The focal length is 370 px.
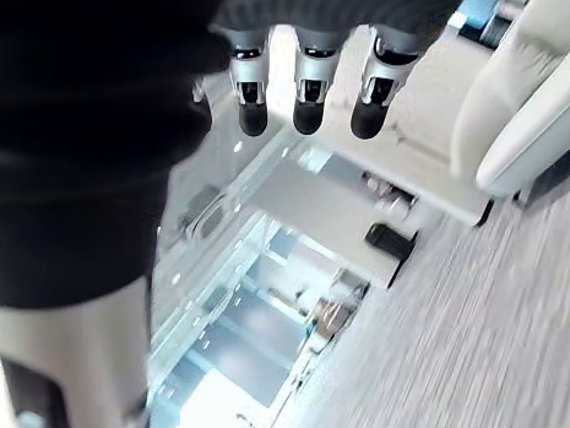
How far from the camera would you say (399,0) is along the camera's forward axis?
0.078m

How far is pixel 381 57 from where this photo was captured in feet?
0.437

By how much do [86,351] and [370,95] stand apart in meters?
0.139

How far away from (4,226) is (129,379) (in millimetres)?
40

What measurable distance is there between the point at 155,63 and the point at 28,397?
0.066 m

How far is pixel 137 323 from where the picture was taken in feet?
0.235

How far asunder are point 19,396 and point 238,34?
121 millimetres

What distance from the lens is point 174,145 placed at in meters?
0.057

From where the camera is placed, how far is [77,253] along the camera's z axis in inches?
2.27

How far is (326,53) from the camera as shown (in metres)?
0.140

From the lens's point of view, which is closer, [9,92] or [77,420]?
[9,92]

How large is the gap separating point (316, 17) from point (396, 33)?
31mm

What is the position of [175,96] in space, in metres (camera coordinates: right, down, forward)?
(-0.017, -0.018, 0.056)

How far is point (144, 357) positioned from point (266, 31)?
0.359 feet

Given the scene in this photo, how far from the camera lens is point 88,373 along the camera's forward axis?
0.068 metres

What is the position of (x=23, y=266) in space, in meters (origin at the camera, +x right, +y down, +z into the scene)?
(-0.042, 0.008, 0.056)

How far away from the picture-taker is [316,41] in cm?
12.4

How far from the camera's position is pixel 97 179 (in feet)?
0.171

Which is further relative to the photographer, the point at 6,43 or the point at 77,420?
the point at 77,420

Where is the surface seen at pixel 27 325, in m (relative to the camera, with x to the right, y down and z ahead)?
(-0.045, 0.019, 0.061)
